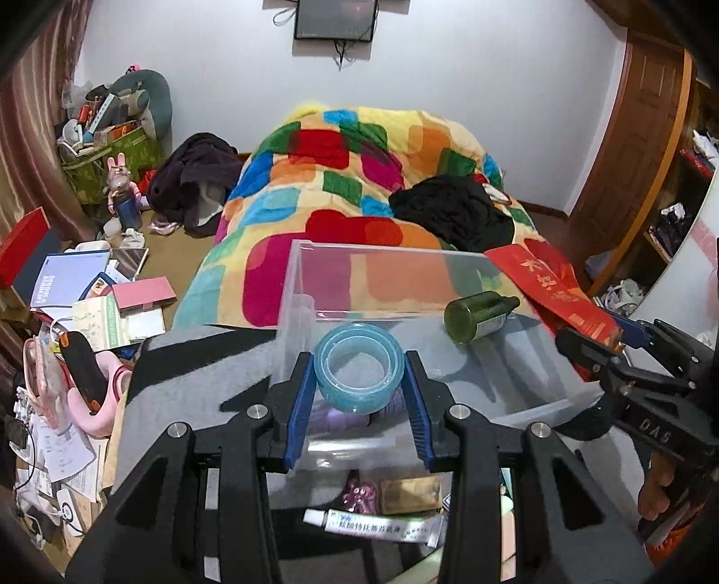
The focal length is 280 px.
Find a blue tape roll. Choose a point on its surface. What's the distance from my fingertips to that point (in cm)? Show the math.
Where the fingertips would meet: at (359, 361), depth ≈ 13.1 cm
Blue tape roll: at (345, 341), depth ≈ 12.1 cm
Ahead = object depth - fingertip depth = 12.1 - 13.1 = -1.0 cm
Right of the fingertips ≈ -0.6 cm
Down from the fingertips ≈ -1.2 cm
Distance = sqrt(ahead^2 + right^2 + down^2) = sqrt((-1.0)^2 + (-0.6)^2 + (-1.2)^2) = 1.7 cm
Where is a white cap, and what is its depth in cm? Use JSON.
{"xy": [313, 515], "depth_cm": 12.1}
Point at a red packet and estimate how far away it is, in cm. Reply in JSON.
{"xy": [540, 285], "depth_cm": 16.8}
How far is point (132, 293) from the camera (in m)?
0.459
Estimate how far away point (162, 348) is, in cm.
19.9
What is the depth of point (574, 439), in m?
0.171
